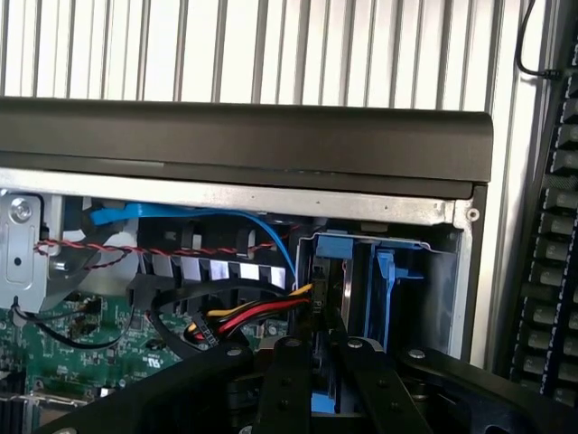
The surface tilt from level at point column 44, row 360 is 2°.
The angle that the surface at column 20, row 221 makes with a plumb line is 88°.
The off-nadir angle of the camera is 9°.
